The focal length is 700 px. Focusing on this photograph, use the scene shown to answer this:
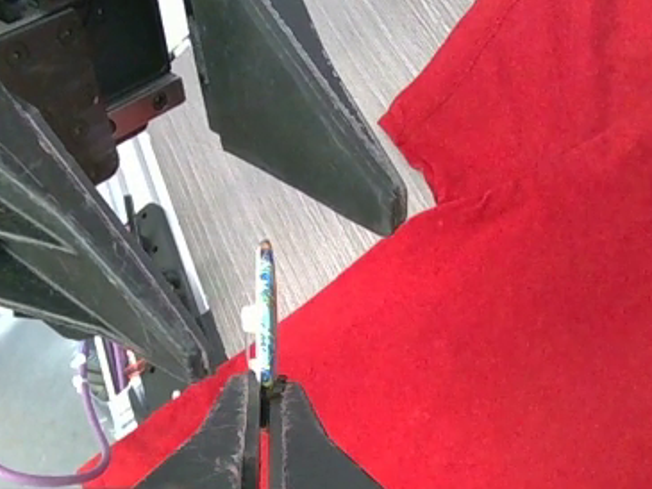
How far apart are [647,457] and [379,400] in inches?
6.24

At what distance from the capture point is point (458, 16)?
519mm

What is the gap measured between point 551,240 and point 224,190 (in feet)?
0.914

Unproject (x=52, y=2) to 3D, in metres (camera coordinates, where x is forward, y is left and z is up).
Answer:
(0.173, 0.067, 0.059)

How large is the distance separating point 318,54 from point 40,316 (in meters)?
0.094

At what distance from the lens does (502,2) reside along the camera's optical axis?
0.500 meters

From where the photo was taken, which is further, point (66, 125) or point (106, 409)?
point (106, 409)

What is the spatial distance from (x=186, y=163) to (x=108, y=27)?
434mm

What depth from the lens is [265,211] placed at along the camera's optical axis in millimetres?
555

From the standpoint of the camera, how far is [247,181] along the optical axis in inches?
22.87

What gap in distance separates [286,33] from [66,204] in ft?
0.230

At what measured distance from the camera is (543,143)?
0.447 meters

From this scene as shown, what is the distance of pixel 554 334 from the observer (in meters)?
0.405

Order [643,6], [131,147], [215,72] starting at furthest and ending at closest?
[131,147], [643,6], [215,72]

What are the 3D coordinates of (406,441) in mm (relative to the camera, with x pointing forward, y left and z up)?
(429, -50, -123)

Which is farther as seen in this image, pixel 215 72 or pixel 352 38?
pixel 352 38

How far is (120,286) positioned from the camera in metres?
0.140

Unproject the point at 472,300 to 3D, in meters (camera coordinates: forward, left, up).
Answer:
(0.437, -0.090, -0.035)

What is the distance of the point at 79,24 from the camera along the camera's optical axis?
18.2 cm

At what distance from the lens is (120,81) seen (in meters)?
0.211

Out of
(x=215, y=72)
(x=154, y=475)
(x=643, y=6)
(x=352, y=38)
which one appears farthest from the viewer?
(x=352, y=38)

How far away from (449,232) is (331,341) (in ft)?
0.355

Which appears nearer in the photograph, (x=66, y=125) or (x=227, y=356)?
(x=66, y=125)
